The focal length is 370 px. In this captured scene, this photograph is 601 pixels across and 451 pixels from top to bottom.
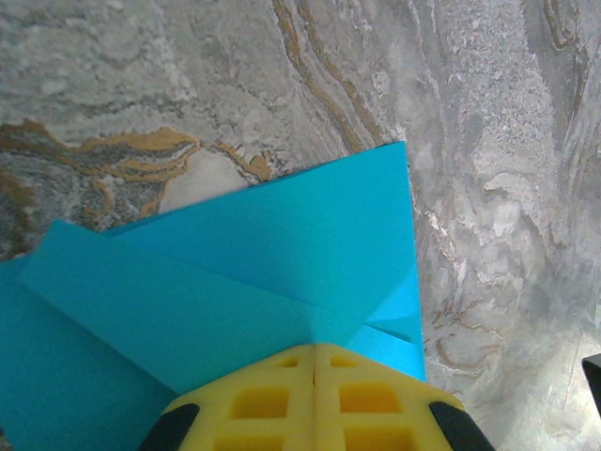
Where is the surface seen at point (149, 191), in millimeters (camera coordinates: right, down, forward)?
(-26, -6, 62)

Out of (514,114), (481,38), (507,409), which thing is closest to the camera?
(481,38)

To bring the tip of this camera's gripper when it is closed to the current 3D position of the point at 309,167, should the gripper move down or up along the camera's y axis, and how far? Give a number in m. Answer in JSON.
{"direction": "up", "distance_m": 0.048}

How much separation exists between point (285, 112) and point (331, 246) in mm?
33

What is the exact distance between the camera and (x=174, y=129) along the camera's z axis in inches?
2.48

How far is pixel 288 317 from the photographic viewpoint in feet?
0.27

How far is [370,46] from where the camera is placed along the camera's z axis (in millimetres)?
88

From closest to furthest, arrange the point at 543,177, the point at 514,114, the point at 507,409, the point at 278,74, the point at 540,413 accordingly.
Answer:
the point at 278,74
the point at 514,114
the point at 543,177
the point at 507,409
the point at 540,413

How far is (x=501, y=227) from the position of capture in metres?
0.15

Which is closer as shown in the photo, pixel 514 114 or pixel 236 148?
pixel 236 148

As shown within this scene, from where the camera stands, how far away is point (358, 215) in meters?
0.09

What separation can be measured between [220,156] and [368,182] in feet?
0.13

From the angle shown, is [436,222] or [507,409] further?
[507,409]

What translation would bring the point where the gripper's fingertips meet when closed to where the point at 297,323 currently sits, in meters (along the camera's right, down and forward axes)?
(-0.003, -0.013, -0.008)

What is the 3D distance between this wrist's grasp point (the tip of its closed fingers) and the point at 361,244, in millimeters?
33

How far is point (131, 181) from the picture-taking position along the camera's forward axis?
0.06 m

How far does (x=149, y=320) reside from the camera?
64 mm

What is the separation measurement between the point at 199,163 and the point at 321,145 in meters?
0.03

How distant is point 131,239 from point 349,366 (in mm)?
50

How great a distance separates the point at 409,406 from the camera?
6.2 cm

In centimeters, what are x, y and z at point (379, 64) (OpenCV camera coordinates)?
(1.9, -4.0, 9.1)

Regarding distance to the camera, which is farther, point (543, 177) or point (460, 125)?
point (543, 177)

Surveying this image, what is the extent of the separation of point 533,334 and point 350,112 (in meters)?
0.19

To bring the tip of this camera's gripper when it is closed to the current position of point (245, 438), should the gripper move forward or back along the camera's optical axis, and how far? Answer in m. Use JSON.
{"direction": "back", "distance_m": 0.034}

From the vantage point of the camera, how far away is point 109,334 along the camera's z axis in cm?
6.0

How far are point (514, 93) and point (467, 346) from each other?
103 mm

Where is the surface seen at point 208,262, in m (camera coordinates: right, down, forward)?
(-0.018, 0.007, 0.070)
